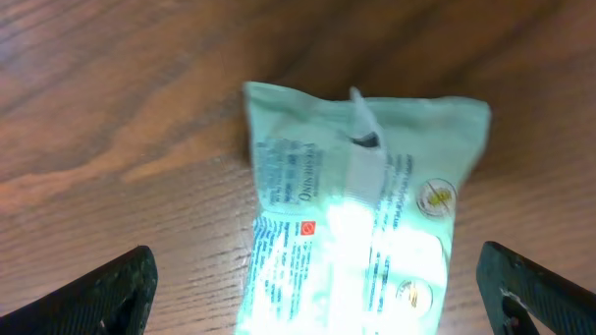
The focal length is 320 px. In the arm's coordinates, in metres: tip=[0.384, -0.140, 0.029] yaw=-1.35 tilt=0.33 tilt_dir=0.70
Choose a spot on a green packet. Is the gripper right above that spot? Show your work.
Green packet: at (365, 161)
Spot straight below the gripper: (318, 251)
Offset right in the picture ~ 0.015 m
Offset up in the picture ~ 0.031 m
Picture right, in the arm's axes = (cos(yaw), sin(yaw)) = (cos(-1.35), sin(-1.35)) = (0.219, -0.976)
Picture up, in the arm's axes = (-sin(yaw), cos(yaw)) = (0.976, 0.219)
Move = offset right * picture right + offset up * picture up = 0.015 * (0.219, -0.976) + 0.031 * (0.976, 0.219) = (0.034, -0.008) m
Target = tip + move = (0.384, -0.140) + (0.034, -0.008) = (0.418, -0.148) m
Length of the move = sqrt(0.034**2 + (-0.008)**2) = 0.035 m
Lined up (within 0.02 m)? 0.035 >= 0.02, so no
